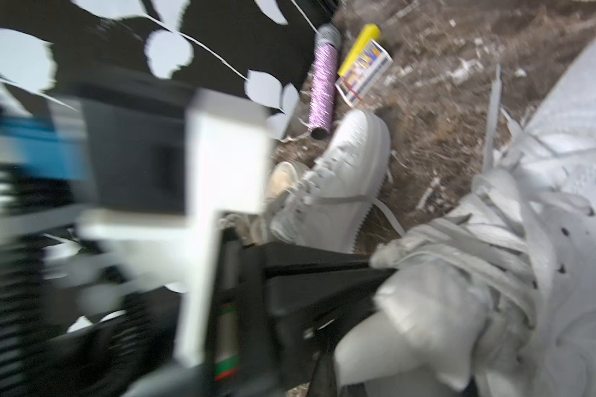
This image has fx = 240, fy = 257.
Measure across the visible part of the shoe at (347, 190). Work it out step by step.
Physical size ≈ 8.9 cm
Edges: (312, 167), (371, 206)
Size in pixels = √((371 - 312)² + (206 - 167)²) = 71 px
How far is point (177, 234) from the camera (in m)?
0.071
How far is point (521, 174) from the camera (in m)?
0.127
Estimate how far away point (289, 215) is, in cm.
23.9
